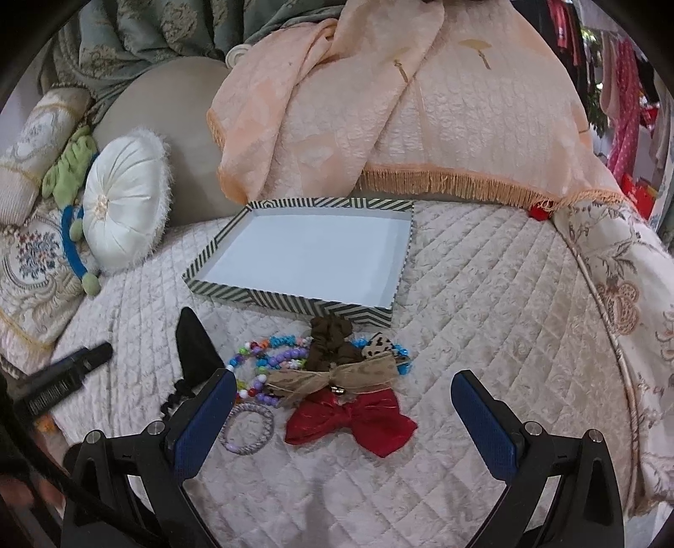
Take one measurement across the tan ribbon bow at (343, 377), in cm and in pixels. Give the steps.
Physical span ~ 11.1 cm
Opposite edges: (271, 389), (397, 369)
Apparent span = sqrt((397 - 271)**2 + (389 - 369)**2) = 128 px
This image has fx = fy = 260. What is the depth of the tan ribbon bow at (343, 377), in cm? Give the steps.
Distance from the camera = focal length * physical span / apparent span = 260 * 11.1 / 128 = 22.5 cm
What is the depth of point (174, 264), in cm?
46.6
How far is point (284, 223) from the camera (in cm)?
46.4
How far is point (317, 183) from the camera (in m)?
0.46
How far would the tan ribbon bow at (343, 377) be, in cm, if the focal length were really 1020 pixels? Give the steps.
Distance from the camera = focal length * physical span / apparent span = 1020 * 11.1 / 128 = 88.5 cm
